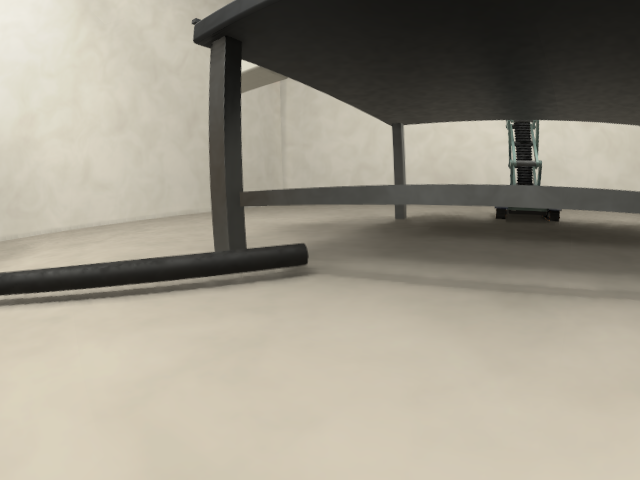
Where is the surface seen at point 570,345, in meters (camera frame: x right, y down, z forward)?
(0.352, 0.148, 0.334)

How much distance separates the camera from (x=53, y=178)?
8.493ft

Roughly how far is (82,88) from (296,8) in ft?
11.789

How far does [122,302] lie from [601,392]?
2.724ft

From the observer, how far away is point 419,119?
2.008 meters

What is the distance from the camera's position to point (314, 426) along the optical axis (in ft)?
0.854

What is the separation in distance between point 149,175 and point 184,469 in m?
4.210

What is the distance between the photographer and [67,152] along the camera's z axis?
269.7 centimetres

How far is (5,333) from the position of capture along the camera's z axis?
1.227 ft

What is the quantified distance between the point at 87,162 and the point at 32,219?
930mm

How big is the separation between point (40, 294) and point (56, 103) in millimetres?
3320

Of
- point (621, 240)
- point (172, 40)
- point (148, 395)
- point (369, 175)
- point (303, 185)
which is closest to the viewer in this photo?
point (148, 395)

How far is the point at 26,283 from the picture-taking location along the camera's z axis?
0.529 m

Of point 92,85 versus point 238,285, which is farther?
point 92,85

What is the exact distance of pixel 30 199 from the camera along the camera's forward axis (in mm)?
2373

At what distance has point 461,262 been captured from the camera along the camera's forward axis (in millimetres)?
865

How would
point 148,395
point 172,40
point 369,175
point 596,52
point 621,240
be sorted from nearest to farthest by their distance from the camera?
point 148,395 → point 596,52 → point 621,240 → point 172,40 → point 369,175

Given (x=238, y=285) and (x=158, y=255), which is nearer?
(x=238, y=285)

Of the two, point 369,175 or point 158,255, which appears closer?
point 158,255

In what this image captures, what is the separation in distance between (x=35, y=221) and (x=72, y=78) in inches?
66.23

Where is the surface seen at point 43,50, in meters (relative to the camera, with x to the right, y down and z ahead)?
(-3.101, -2.125, 2.153)

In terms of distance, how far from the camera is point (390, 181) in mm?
4996

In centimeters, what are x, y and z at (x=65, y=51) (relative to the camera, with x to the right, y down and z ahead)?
(-294.8, -218.4, 239.4)
